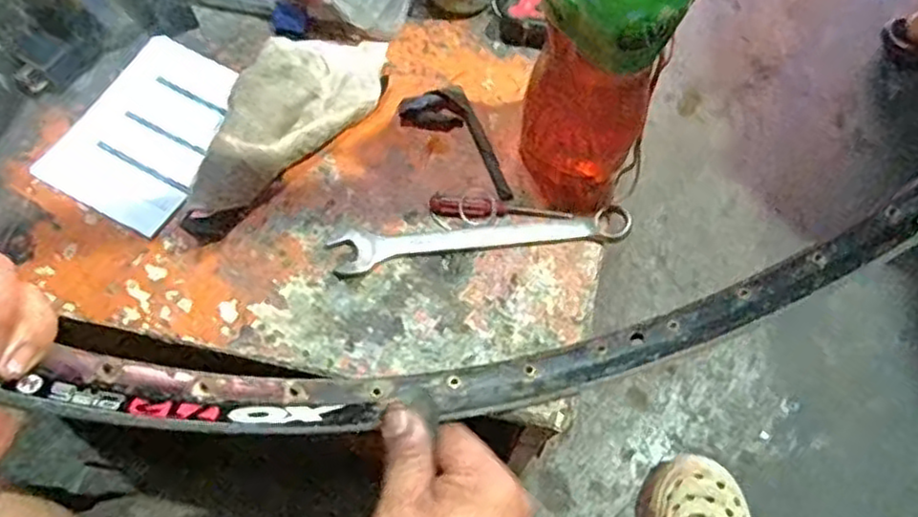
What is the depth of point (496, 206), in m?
0.485
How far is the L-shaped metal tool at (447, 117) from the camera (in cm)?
51.3
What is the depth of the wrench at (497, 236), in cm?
48.2
